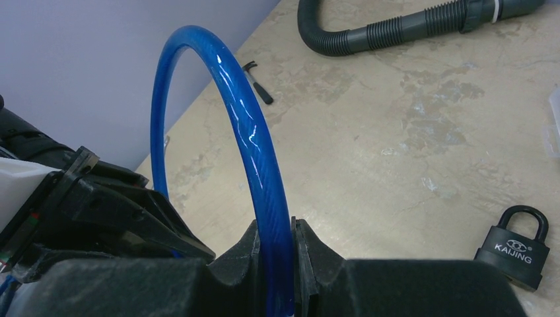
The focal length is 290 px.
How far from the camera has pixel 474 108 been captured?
417 millimetres

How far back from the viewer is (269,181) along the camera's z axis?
4.07 inches

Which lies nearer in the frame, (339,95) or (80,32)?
(339,95)

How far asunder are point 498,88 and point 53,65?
81.4 cm

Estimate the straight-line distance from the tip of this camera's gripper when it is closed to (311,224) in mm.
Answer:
317

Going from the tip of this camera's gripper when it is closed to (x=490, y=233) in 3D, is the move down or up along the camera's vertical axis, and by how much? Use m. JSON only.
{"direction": "down", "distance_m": 0.045}

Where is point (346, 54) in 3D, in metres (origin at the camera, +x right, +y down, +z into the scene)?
(0.124, -0.218, 0.579)

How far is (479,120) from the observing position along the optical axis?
15.95 inches

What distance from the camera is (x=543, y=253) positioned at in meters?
0.293

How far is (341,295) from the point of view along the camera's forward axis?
4.1cm

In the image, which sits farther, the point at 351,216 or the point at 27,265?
the point at 351,216

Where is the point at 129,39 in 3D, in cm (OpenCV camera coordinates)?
(-35.5, -27.8, 64.7)

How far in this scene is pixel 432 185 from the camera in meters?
0.396

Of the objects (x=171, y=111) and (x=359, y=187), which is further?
(x=171, y=111)

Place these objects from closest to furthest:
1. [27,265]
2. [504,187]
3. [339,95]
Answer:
[27,265], [504,187], [339,95]

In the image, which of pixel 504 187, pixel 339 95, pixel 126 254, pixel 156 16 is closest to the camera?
pixel 126 254

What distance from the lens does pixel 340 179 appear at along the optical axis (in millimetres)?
466

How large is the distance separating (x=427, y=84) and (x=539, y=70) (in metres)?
0.142

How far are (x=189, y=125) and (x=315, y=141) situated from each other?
0.372 metres

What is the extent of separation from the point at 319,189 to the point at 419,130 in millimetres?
182

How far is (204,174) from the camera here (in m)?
0.626

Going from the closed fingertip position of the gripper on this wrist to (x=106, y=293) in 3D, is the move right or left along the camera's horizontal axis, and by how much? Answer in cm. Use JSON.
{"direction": "left", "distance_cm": 1.7}

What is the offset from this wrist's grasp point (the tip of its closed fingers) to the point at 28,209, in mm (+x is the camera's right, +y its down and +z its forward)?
(-140, -9, 11)

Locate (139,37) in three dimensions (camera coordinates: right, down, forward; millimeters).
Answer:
(-338, -287, 658)

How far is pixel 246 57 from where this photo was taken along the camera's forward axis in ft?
2.488

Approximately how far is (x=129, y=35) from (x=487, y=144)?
0.728 metres

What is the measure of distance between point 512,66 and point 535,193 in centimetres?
20.0
